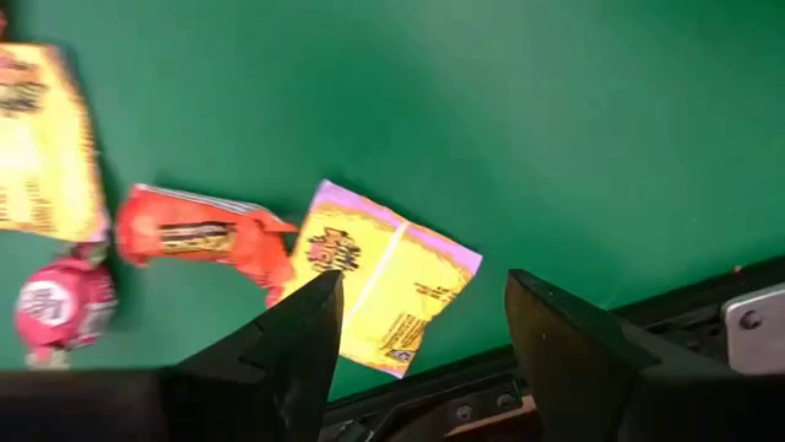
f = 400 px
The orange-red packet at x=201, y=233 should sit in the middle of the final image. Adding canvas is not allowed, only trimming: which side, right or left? right
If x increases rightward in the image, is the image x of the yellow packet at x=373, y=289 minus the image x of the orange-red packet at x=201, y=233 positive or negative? positive
